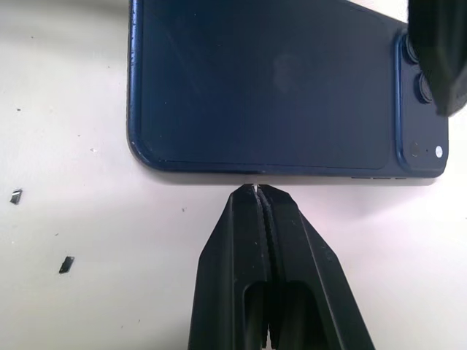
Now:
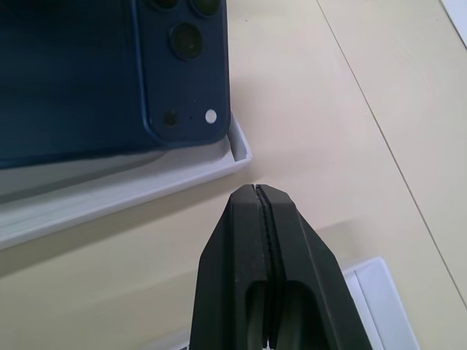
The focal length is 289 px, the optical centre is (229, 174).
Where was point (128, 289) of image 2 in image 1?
out of view
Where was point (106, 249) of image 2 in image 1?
out of view
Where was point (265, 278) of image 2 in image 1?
on the gripper
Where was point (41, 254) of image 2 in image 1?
out of view
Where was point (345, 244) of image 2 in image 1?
out of view
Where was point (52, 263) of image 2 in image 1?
out of view
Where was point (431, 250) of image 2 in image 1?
out of view
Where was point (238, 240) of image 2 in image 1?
on the gripper
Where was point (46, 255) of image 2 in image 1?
out of view
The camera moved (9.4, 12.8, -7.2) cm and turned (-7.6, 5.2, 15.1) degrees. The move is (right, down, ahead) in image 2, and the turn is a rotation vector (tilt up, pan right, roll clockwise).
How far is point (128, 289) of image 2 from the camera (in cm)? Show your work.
In image 1: out of view, so can't triangulate
Depth by eye ≈ 15.0 cm
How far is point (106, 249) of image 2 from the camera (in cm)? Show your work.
In image 1: out of view, so can't triangulate
Depth by eye ≈ 15.2 cm
